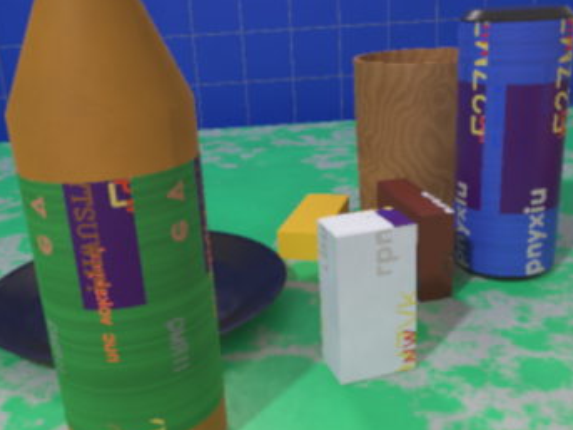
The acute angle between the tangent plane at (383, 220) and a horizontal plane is 2°.
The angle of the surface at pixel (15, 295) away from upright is 65°.
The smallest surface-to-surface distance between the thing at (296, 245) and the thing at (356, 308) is 100mm.
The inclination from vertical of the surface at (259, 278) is 65°.
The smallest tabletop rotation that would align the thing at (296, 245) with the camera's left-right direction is 74°.
